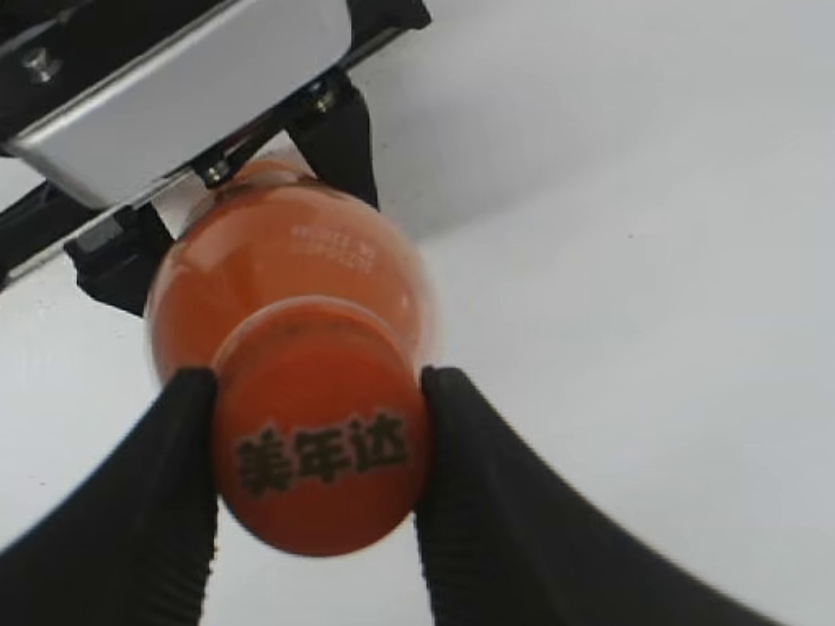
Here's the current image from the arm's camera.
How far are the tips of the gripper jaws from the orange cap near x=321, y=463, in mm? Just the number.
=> 21
